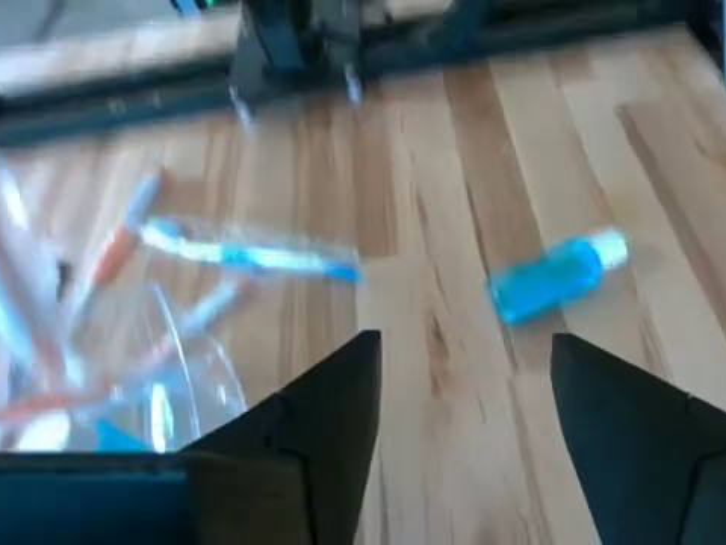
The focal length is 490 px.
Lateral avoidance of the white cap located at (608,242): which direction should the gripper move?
Left

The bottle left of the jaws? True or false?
False

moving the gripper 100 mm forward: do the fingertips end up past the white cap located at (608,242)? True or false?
False

